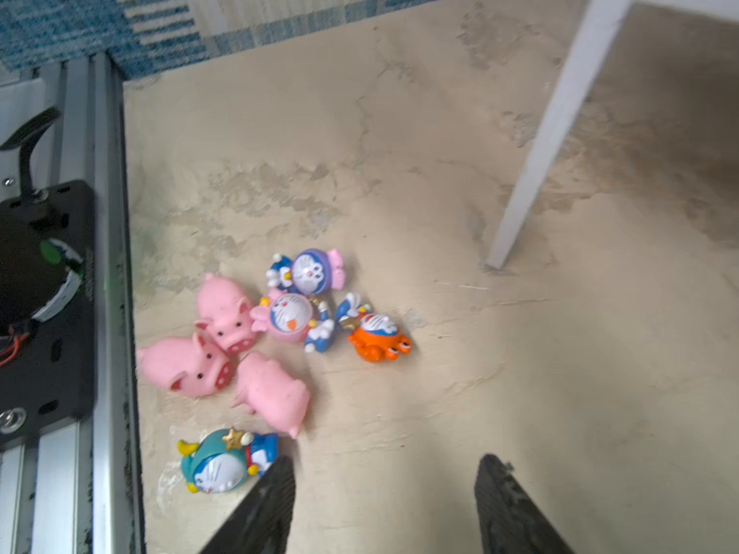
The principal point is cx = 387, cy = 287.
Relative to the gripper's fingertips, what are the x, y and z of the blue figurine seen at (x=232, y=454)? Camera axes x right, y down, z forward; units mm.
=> -76, 27, 72
